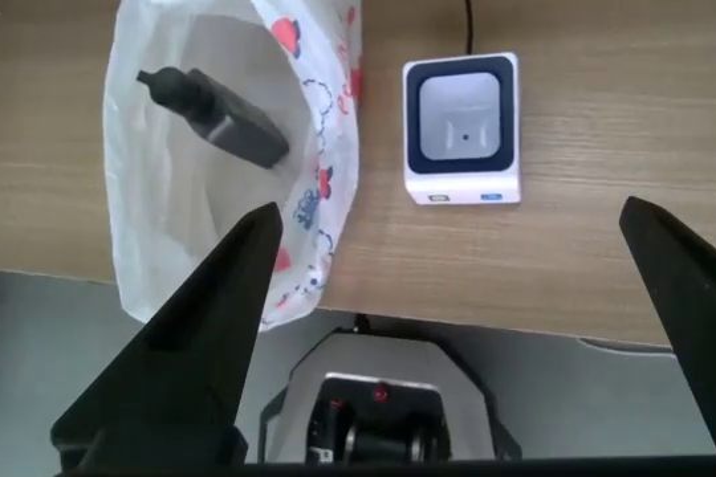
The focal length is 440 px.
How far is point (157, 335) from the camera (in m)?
0.08
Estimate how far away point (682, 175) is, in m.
0.36
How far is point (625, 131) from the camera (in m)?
0.37
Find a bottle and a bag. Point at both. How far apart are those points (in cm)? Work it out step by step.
Bottle: pixel (228, 121), depth ≈ 35.4 cm
Bag: pixel (308, 65), depth ≈ 35.5 cm
Offset across the image ≈ 8.0 cm
Depth offset = 35.5 - 35.4 = 0.1 cm
Straight-line distance = √(offset across the image² + depth offset²) = √(8.0² + 0.1²) = 8.0 cm
